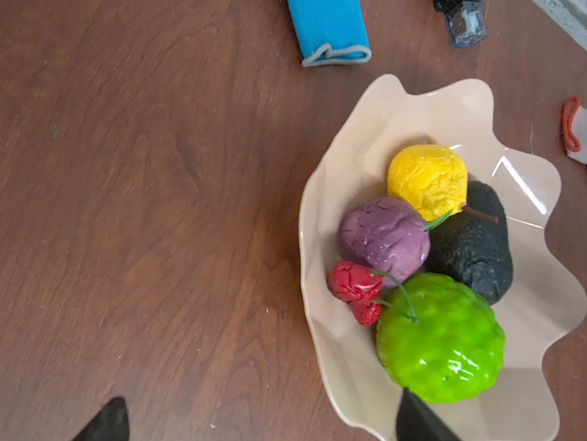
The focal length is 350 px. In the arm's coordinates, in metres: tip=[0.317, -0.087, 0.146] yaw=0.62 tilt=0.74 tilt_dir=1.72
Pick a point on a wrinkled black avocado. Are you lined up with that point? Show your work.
Wrinkled black avocado: at (471, 251)
Going straight down, the gripper lands at: (177, 336)
Error right in the image: about 0.197 m
Error up in the image: about 0.049 m
Image right, in the arm's axes = (cos(yaw), sin(yaw)) = (cos(0.62), sin(0.62)) = (0.814, 0.581)
Image up, in the arm's axes = (-sin(yaw), cos(yaw)) = (-0.581, 0.814)
Move = error right * image right + error up * image up = 0.197 * (0.814, 0.581) + 0.049 * (-0.581, 0.814) = (0.132, 0.154) m
New position = tip + move = (0.317, -0.087) + (0.132, 0.154) = (0.449, 0.067) m
Length of the move = sqrt(0.132^2 + 0.154^2) = 0.203 m
Lined up (within 0.02 m)? 0.203 >= 0.02, so no
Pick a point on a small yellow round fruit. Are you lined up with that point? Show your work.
Small yellow round fruit: at (426, 173)
Going straight down, the gripper lands at: (177, 336)
Error right in the image: about 0.157 m
Error up in the image: about 0.099 m
Image right, in the arm's axes = (cos(yaw), sin(yaw)) = (cos(0.62), sin(0.62)) = (0.814, 0.581)
Image up, in the arm's axes = (-sin(yaw), cos(yaw)) = (-0.581, 0.814)
Move = error right * image right + error up * image up = 0.157 * (0.814, 0.581) + 0.099 * (-0.581, 0.814) = (0.070, 0.172) m
New position = tip + move = (0.317, -0.087) + (0.070, 0.172) = (0.387, 0.085) m
Length of the move = sqrt(0.070^2 + 0.172^2) = 0.186 m
Lined up (within 0.02 m)? 0.186 >= 0.02, so no
